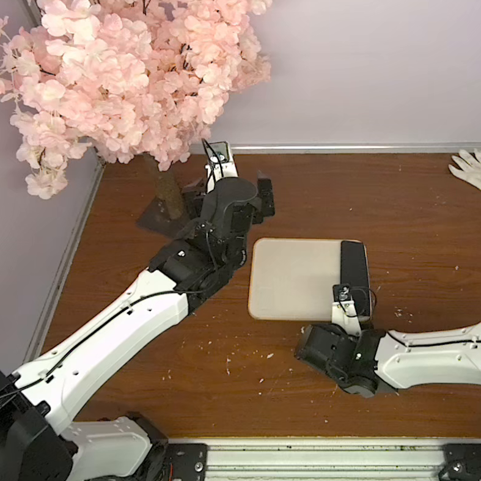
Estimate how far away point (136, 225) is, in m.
1.077
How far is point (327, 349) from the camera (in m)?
0.680
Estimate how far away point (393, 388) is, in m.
0.612
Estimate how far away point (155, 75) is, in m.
0.745
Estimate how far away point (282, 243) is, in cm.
103.2
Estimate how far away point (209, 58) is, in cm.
73.9
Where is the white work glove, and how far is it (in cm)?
(476, 171), 117.9 cm
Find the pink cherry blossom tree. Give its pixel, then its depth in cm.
(118, 42), 55.8 cm
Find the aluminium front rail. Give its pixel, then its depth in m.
(240, 467), 0.767 m
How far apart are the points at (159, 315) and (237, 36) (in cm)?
46.4
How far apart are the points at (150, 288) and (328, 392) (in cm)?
47.5
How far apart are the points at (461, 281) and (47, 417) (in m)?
0.831
